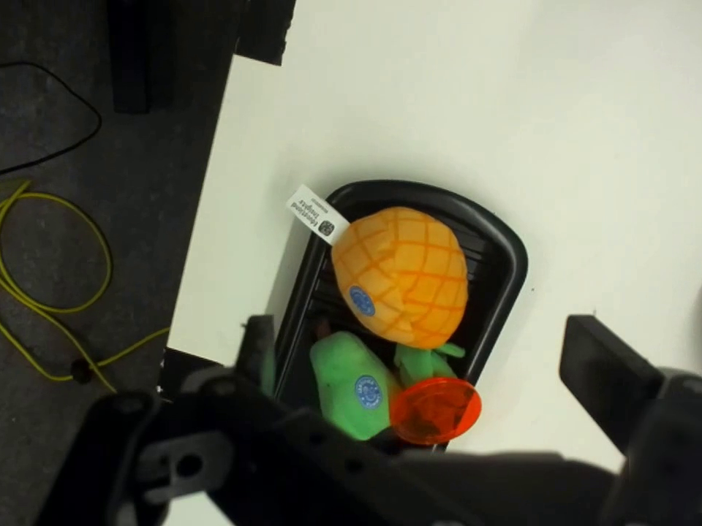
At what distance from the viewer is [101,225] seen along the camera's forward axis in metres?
1.206

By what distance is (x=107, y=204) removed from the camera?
1193mm

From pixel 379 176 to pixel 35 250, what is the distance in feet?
3.665

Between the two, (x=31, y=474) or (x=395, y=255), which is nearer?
(x=395, y=255)

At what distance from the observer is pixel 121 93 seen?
1.072m

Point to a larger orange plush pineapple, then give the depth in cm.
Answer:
(405, 277), 31.9 cm

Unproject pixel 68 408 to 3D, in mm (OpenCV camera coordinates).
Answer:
(-735, 380, 1344)

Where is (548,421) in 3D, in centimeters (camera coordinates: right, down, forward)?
(16.3, 13.1, 45.8)

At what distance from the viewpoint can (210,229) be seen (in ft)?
1.316

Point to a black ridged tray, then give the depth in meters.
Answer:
(510,256), 0.382 meters

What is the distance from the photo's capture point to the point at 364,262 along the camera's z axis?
32.9 centimetres

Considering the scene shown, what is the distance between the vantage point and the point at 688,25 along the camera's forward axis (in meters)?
0.365

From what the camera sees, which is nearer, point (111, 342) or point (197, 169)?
point (197, 169)

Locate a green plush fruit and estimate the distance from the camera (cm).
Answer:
(351, 383), 38.2 cm

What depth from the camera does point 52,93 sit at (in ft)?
3.577

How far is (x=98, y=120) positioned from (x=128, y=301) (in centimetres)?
43.1

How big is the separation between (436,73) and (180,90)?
90.2cm

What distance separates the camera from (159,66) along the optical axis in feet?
3.649

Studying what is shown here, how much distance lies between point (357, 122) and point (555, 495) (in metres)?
0.323

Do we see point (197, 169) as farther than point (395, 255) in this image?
Yes
